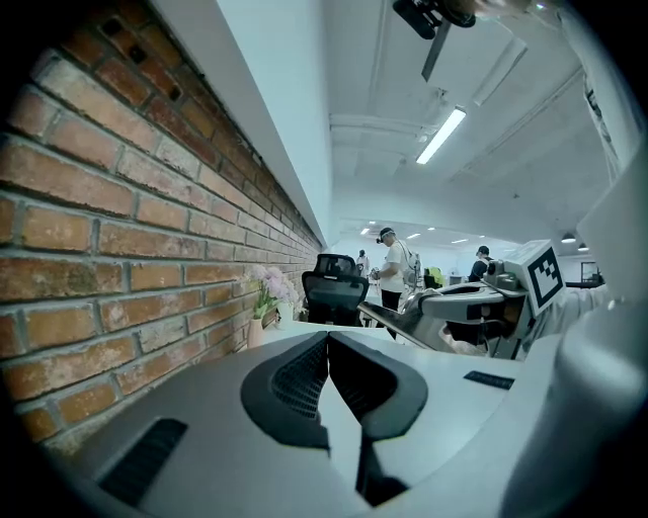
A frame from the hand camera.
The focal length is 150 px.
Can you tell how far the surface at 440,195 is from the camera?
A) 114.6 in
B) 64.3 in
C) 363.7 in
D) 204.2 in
A
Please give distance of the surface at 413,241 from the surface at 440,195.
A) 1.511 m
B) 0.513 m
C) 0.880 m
A
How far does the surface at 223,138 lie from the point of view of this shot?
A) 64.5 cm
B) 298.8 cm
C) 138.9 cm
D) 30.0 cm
D
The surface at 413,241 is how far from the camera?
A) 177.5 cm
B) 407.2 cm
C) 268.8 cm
B
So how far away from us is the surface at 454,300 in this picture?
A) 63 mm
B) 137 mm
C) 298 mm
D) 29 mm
B
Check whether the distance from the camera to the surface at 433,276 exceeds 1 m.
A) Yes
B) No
A
